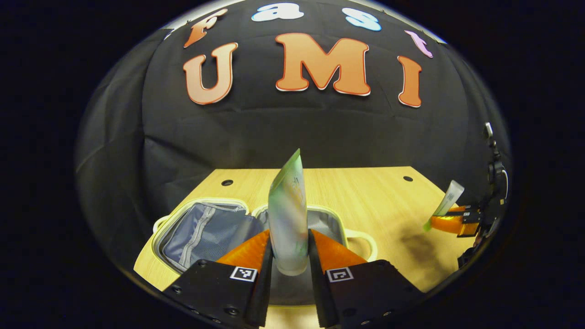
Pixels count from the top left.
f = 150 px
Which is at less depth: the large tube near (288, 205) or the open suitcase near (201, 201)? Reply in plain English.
Comparing how far the large tube near (288, 205) and the open suitcase near (201, 201) are from the camera, the nearer is the large tube.
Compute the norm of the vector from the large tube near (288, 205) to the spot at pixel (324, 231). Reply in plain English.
The straight-line distance between the large tube near (288, 205) and the spot at pixel (324, 231) is 12.9 inches.
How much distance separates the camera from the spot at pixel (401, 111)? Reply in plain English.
From the lens, the spot at pixel (401, 111) is about 20.2 inches away.
